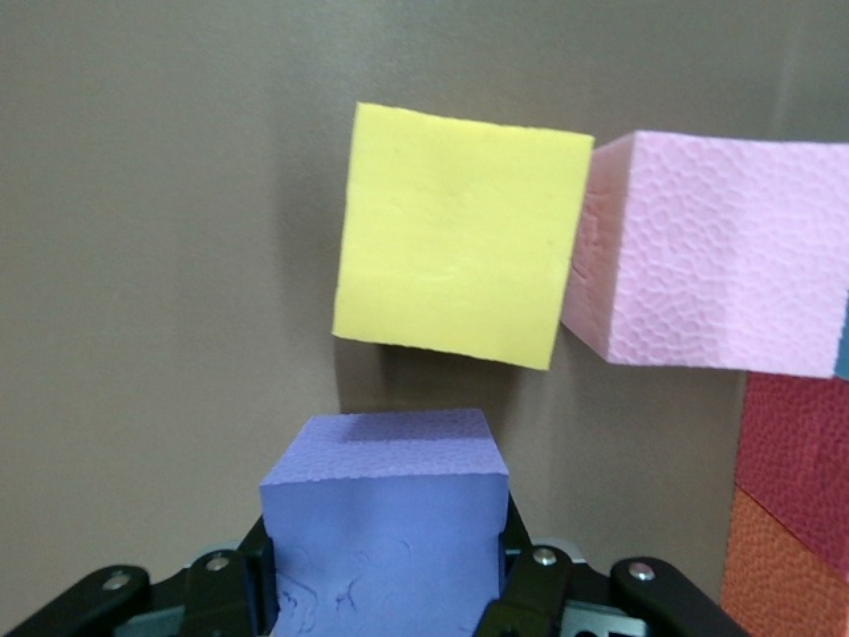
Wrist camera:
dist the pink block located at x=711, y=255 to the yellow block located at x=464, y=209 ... 63 millimeters
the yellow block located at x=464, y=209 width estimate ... 58 millimeters
